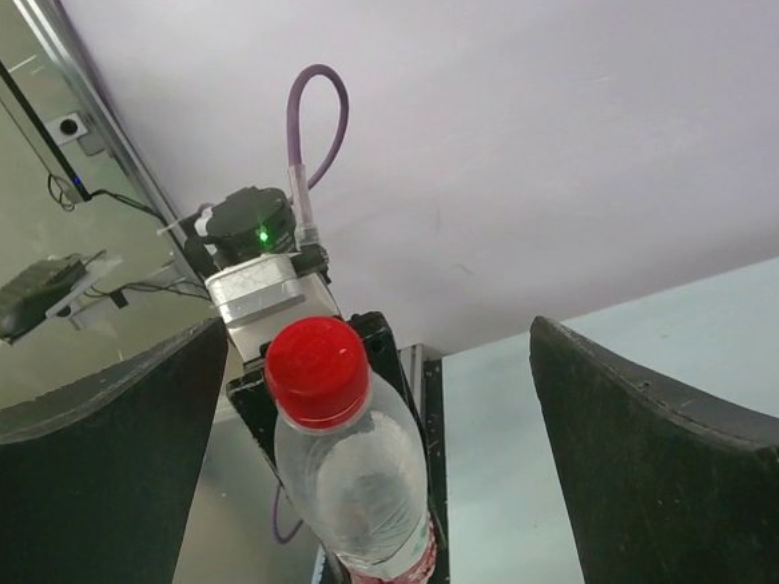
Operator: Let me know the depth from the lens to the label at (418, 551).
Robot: 24.3cm
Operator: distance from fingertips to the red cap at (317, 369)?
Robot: 2.5cm
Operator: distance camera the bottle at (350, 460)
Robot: 19.0cm
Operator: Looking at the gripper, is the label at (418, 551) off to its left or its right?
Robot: right
